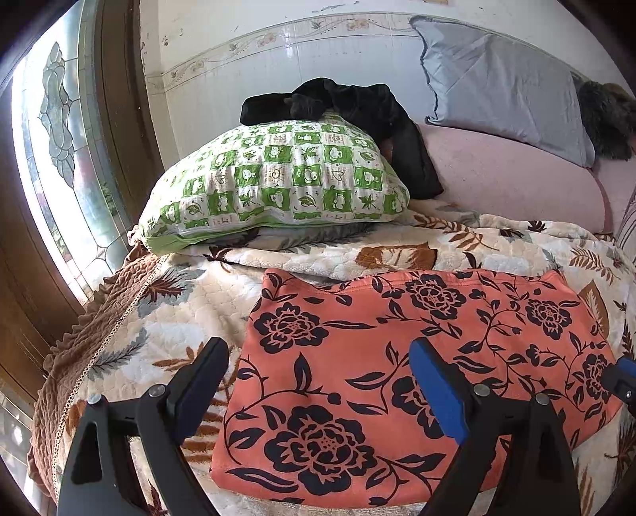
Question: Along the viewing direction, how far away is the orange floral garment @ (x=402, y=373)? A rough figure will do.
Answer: Approximately 0.19 metres.

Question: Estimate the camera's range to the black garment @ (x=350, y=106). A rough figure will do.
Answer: Approximately 0.43 metres.

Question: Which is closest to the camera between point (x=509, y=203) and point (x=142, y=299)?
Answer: Point (x=142, y=299).

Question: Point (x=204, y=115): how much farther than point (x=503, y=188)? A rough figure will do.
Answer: Approximately 0.33 metres.

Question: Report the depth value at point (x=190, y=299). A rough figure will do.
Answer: Approximately 0.33 metres.

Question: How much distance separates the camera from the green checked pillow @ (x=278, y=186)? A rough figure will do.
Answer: Approximately 0.35 metres.

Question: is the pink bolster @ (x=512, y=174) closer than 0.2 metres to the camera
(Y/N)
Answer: N.

